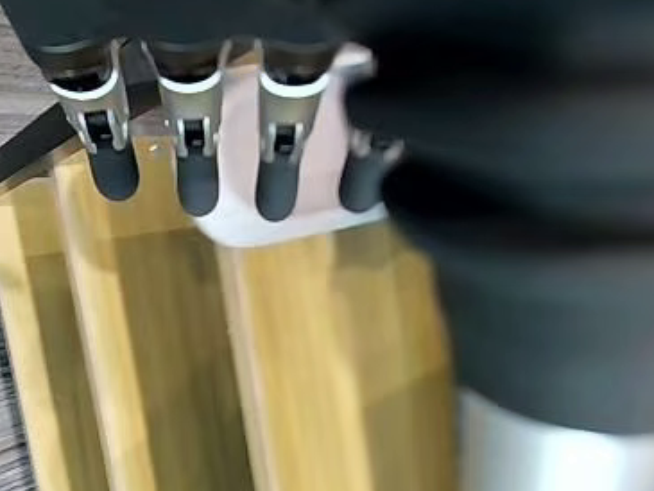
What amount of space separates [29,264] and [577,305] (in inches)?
22.89

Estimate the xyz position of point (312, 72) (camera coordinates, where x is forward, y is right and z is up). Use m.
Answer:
(0.128, -0.003, 0.038)

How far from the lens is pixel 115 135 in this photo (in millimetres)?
155

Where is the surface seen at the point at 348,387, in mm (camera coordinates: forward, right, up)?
(339, 13, -88)

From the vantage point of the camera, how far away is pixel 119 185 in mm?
175

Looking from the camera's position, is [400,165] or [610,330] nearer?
[610,330]

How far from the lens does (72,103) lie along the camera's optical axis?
0.450ft

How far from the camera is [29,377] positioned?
532 mm

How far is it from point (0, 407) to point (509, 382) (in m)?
0.675

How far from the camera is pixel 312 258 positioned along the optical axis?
321mm

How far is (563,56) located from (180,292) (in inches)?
17.12

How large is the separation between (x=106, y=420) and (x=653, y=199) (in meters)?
0.430

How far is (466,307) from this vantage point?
0.207 feet

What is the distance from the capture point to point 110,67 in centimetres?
12.3

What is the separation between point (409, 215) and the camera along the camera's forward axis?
6.5 centimetres

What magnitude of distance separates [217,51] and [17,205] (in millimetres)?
487

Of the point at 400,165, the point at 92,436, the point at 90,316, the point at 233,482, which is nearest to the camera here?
the point at 400,165

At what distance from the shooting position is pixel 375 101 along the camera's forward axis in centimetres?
6.3

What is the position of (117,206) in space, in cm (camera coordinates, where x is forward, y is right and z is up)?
(42.0, -16.0, 2.9)

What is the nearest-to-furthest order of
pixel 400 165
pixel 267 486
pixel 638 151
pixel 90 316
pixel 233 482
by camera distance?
pixel 638 151
pixel 400 165
pixel 267 486
pixel 90 316
pixel 233 482

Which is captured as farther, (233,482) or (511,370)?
(233,482)

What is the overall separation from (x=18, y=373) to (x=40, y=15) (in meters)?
0.541

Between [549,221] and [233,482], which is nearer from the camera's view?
[549,221]
